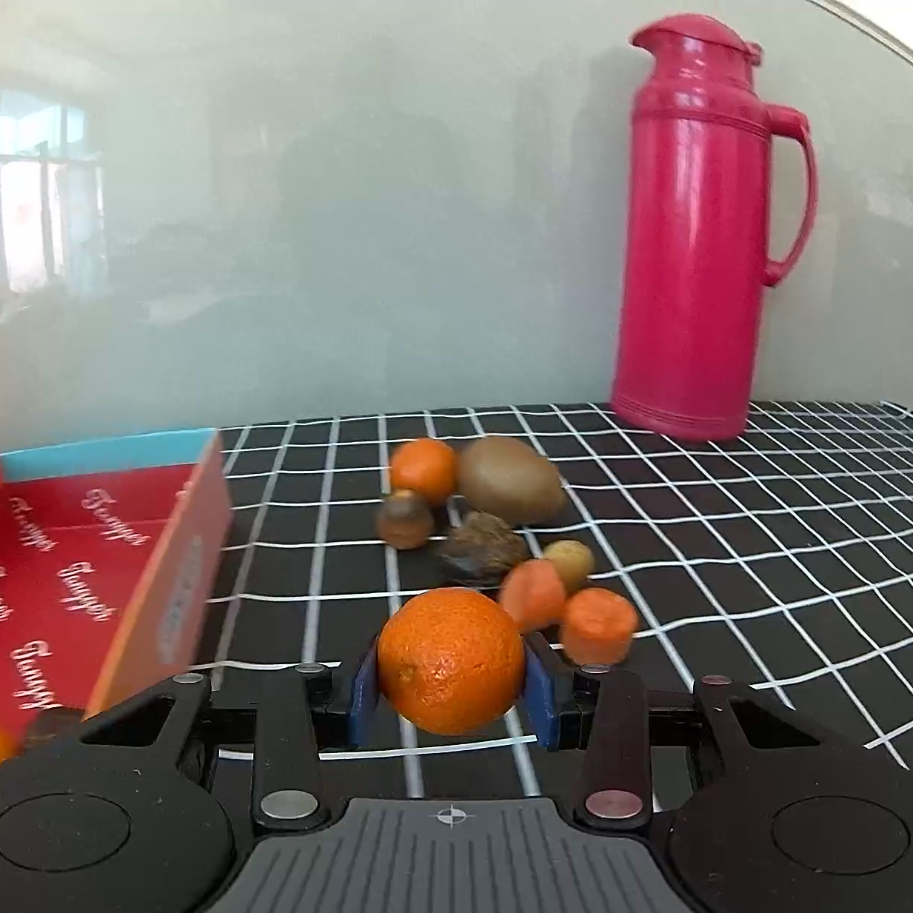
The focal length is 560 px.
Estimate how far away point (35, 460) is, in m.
0.280
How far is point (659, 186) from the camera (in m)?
0.368
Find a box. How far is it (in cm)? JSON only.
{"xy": [59, 580], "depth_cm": 25.6}
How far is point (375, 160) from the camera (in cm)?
40.7
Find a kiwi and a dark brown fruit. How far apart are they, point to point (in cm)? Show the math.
Kiwi: at (503, 479), depth ≈ 30.0 cm
Dark brown fruit: at (479, 553), depth ≈ 26.1 cm
Gap in the image plane ≈ 4.0 cm
Depth gap = 30.0 - 26.1 = 3.9 cm
Distance = √(gap in the image plane² + depth gap²) = √(4.0² + 3.9²) = 5.6 cm
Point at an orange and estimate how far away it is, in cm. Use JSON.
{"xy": [450, 649], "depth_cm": 12.1}
